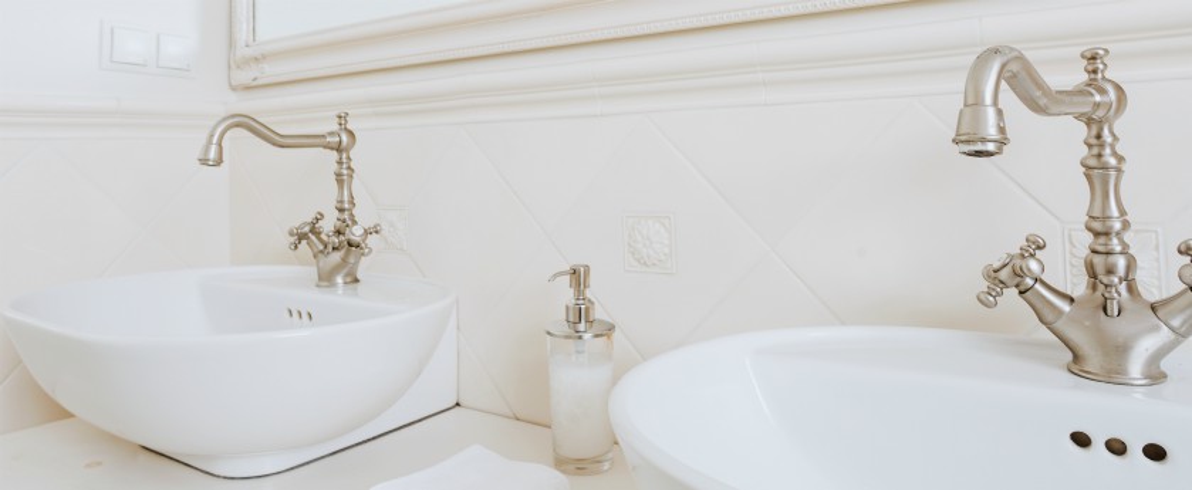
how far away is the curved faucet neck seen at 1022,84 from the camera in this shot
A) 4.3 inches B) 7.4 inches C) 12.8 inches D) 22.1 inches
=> D
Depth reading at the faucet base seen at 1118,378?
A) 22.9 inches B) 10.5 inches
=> A
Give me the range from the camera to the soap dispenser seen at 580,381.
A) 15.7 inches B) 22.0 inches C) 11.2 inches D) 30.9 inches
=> D
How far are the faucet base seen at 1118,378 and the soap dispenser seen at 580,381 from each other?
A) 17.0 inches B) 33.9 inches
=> A
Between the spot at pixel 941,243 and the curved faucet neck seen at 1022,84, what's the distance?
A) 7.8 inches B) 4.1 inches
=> A
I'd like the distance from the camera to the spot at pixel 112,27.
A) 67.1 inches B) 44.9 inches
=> B
